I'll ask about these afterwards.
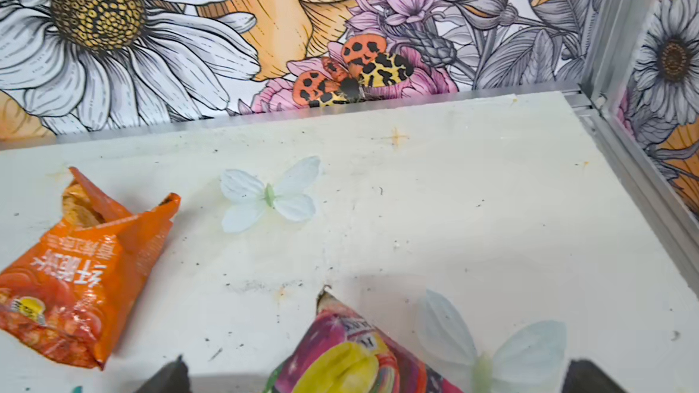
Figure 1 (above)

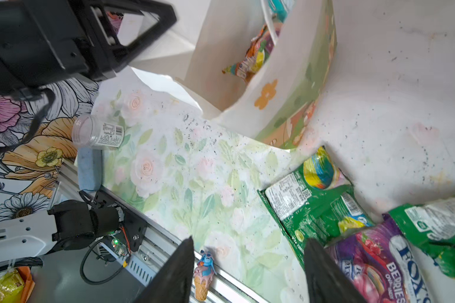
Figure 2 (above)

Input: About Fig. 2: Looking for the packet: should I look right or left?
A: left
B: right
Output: B
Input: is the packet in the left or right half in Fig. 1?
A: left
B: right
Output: A
